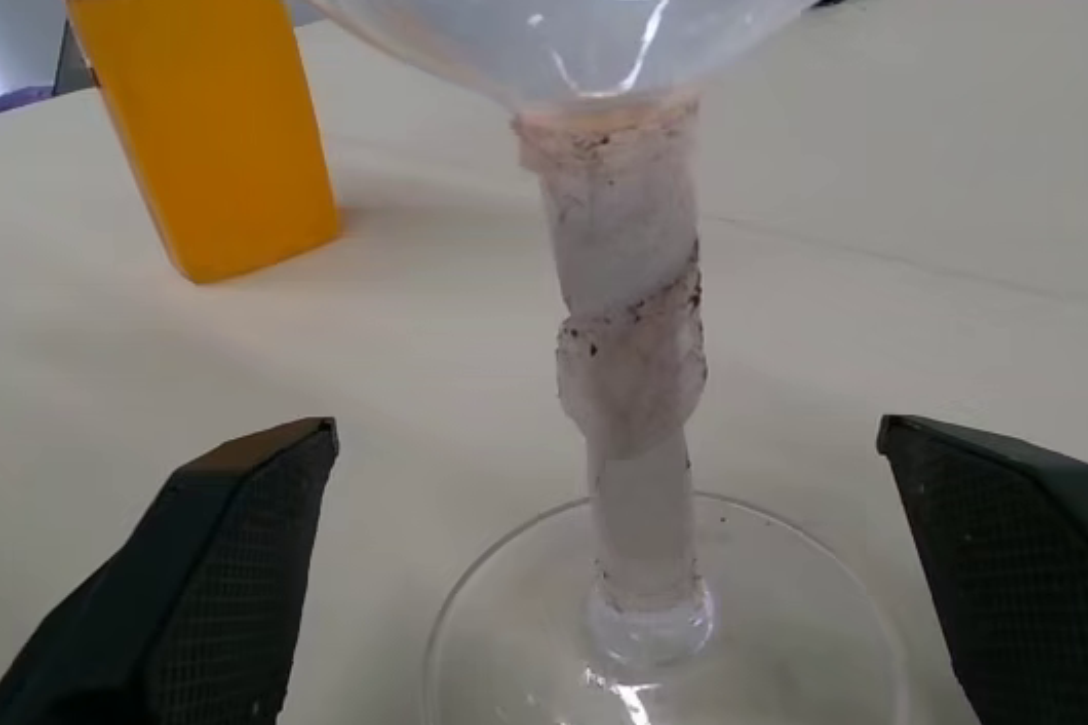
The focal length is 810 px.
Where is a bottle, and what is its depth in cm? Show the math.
Pixel: (179, 15)
Edges: (102, 86), (286, 10)
Span in pixels = sqrt((286 - 102)**2 + (86 - 10)**2) = 199 px
Actual span ~ 5.5 cm
Distance = focal length * actual span / span in pixels = 810 * 5.5 / 199 = 22.4 cm
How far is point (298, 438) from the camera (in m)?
0.088
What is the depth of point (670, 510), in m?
0.098
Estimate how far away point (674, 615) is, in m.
0.113
